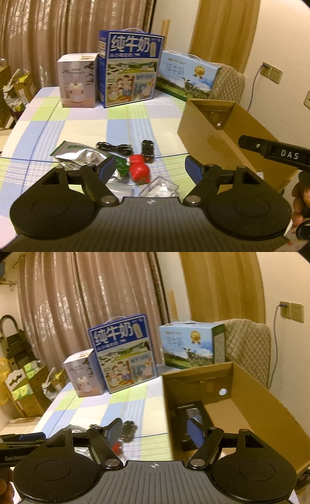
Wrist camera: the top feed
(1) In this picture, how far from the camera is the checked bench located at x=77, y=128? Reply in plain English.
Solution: The checked bench located at x=77, y=128 sits about 16 inches away.
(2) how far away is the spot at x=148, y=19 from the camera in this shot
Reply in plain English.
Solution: About 45 inches from the camera.
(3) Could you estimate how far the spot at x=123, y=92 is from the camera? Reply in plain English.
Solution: About 21 inches from the camera.
